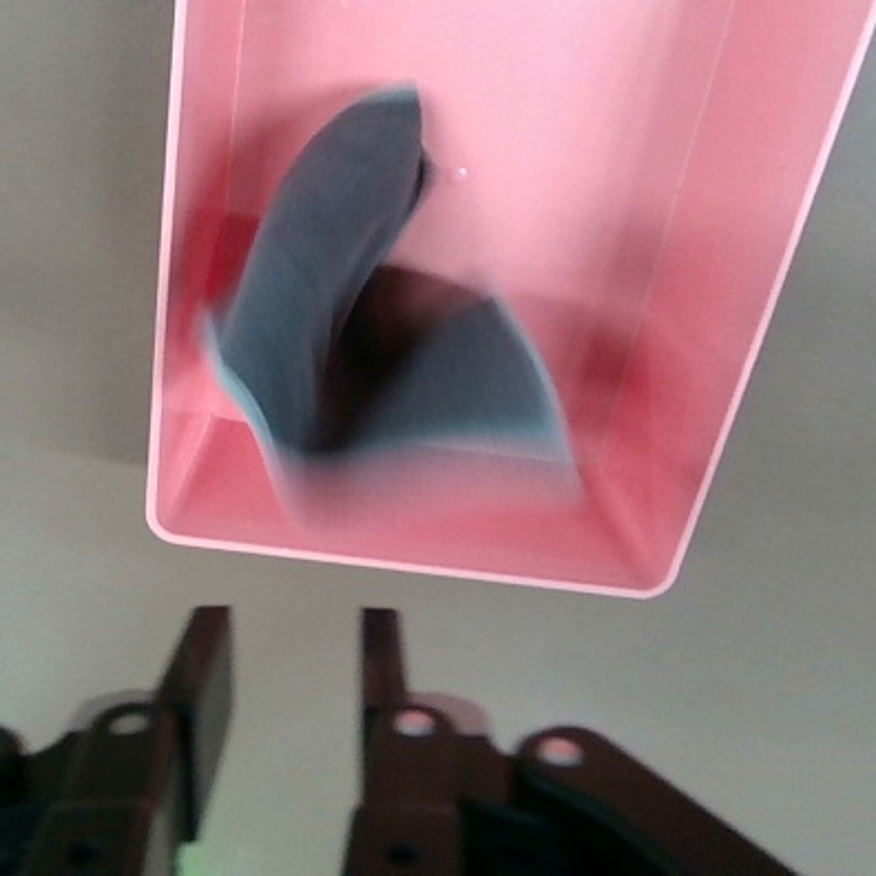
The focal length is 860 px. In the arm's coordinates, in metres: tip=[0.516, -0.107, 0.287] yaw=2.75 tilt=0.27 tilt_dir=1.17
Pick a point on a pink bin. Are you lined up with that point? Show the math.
Pink bin: pixel (624, 3)
Spot straight below the gripper: (326, 292)
Gap right in the image ≈ 0.136 m
Gap up in the image ≈ 0.114 m
Image right, in the arm's axes = (cos(yaw), sin(yaw)) = (cos(2.75), sin(2.75)) = (-0.924, 0.382)
Image up, in the arm's axes = (-sin(yaw), cos(yaw)) = (-0.382, -0.924)
Move = gap right × image right + gap up × image up = 0.136 × (-0.924, 0.382) + 0.114 × (-0.382, -0.924) = (-0.169, -0.053) m
Goal = tip + move = (0.516, -0.107) + (-0.169, -0.053) = (0.347, -0.160) m
Distance to move = √((-0.169)² + (-0.053)²) = 0.177 m
Lined up (within 0.02 m)? 0.177 ≥ 0.02, so no
